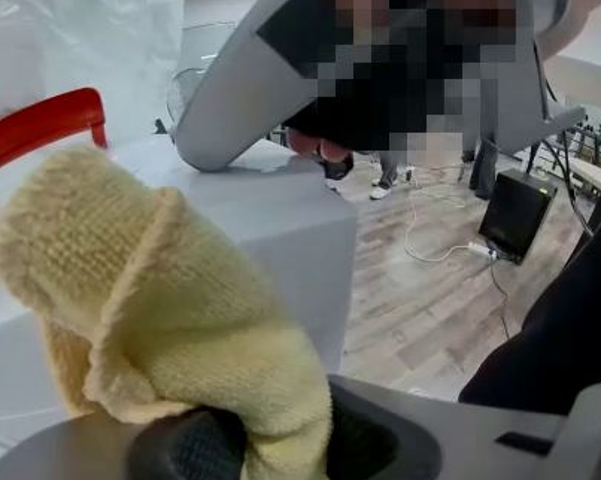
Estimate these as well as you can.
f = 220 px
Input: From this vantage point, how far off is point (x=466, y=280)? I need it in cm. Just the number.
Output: 112.4
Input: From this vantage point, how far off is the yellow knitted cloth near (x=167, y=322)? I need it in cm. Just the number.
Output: 5.5
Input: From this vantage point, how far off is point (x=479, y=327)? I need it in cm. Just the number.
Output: 89.0
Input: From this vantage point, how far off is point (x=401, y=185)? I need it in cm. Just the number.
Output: 214.4
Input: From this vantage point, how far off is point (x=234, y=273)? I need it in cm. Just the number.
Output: 6.3
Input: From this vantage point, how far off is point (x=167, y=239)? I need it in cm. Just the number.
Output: 5.1
